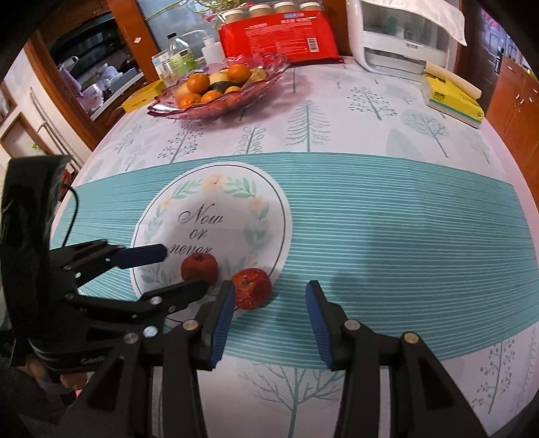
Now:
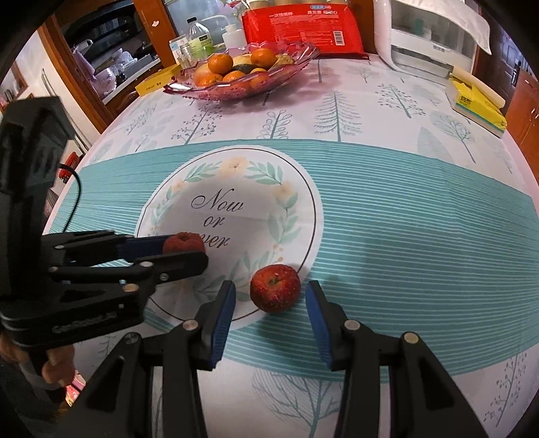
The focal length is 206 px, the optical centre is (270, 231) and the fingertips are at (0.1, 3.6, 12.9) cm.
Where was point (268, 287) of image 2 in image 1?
[242, 288]
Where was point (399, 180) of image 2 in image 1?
[367, 184]
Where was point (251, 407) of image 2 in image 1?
[236, 394]
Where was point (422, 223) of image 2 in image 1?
[389, 222]
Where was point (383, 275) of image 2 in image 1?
[349, 273]
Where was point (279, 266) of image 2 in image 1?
[251, 270]
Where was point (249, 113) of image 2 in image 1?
[227, 129]
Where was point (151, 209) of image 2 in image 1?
[144, 225]
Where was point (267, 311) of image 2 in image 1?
[244, 308]
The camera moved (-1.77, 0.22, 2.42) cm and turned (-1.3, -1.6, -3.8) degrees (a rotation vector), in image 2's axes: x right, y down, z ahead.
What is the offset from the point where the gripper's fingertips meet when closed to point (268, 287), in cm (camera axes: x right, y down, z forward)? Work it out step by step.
Match in image 1: (242, 288)
Lens distortion: small
Corrected for the turn = (242, 288) rotated by (1.3, 1.6, 3.8) degrees = (244, 281)
Parallax in x = 244 − 268 = -24 px
Pixels from centre = 244 − 270 = -26 px
Depth = (focal length × move right − pixels from centre × move ahead) ÷ parallax = (206 × (-1.77) − (-26) × 2.42) ÷ (-24) = (-364.62 − (-62.92)) ÷ (-24) = -301.7 ÷ (-24) = 12.6 cm
Right of the camera = (x − centre x) × depth ÷ focal length = (268 − 270) × 12.6 ÷ 206 = -0.1 cm
Down from the camera = (y − centre y) × depth ÷ focal length = (287 − 231) × 12.6 ÷ 206 = 3.4 cm
Offset = (right, down, depth) − fingertips = (-0.1, 3.4, 12.6) − (0.1, 3.6, 12.9) = (-0.2, -0.2, -0.3) cm
Would closing now pinch that exact spot? yes
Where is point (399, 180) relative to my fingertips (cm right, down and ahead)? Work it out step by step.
Match in image 1: (367, 184)
Lens distortion: too large to triangulate
Depth by eye ≈ 17.4 cm
Right of the camera ≈ 13.1 cm
Down from the camera ≈ -5.2 cm
Offset = (right, down, depth) − fingertips = (13.1, -5.2, 17.4) − (0.1, 3.6, 12.9) = (13.0, -8.8, 4.5) cm
Would closing now pinch that exact spot? no
